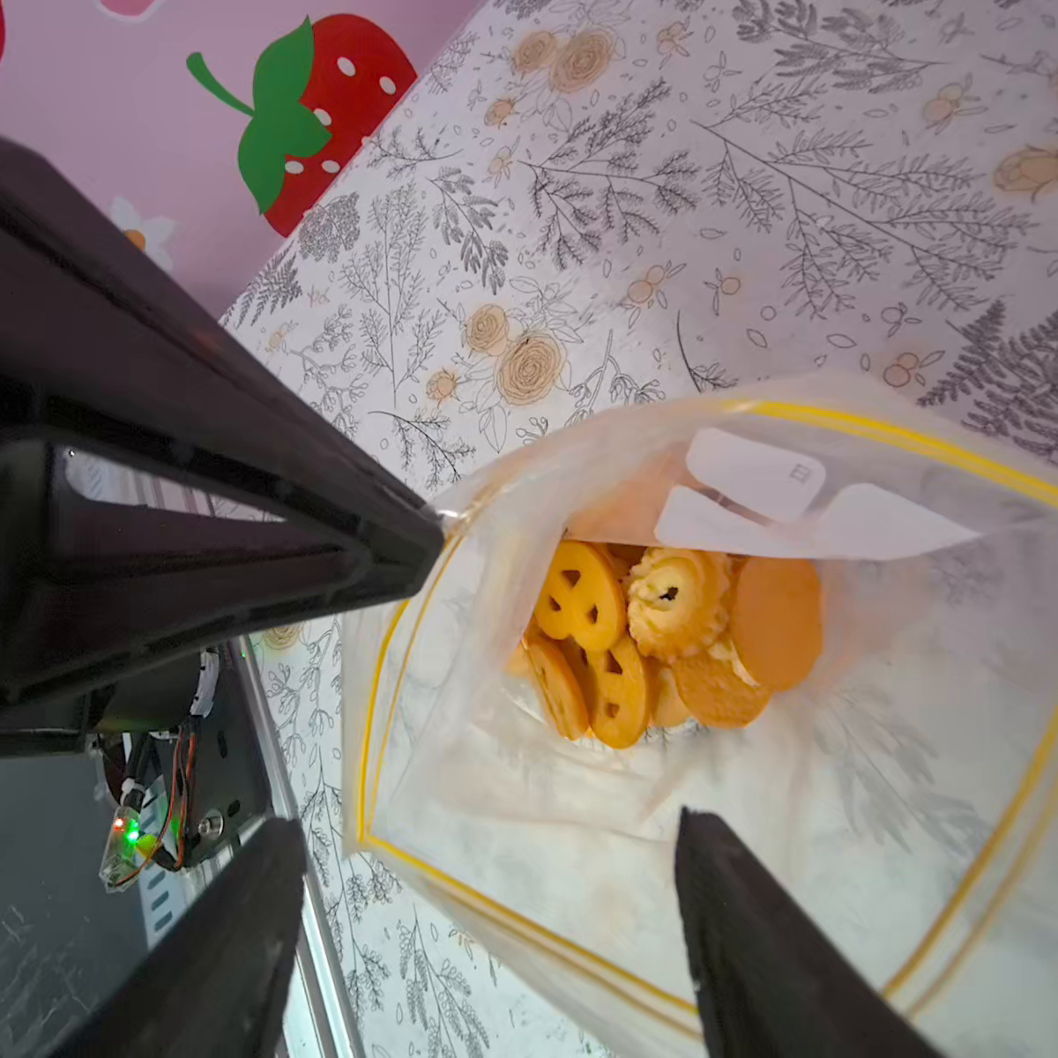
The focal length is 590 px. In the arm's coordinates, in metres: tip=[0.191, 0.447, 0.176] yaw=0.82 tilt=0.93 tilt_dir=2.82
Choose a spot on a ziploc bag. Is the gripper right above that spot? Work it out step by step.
Ziploc bag: at (922, 787)
Where the gripper would land: (693, 796)
Error right in the image: about 0.074 m
Error up in the image: about 0.005 m
Image right, in the arm's axes = (cos(yaw), sin(yaw)) = (cos(0.82), sin(0.82)) = (0.682, 0.731)
Image up, in the arm's axes = (-sin(yaw), cos(yaw)) = (-0.731, 0.682)
Move = error right * image right + error up * image up = 0.074 * (0.682, 0.731) + 0.005 * (-0.731, 0.682) = (0.047, 0.058) m
New position = tip + move = (0.191, 0.447) + (0.047, 0.058) = (0.238, 0.505) m
Length of the move = sqrt(0.047^2 + 0.058^2) = 0.075 m
Lined up (within 0.02 m)? 0.075 >= 0.02, so no
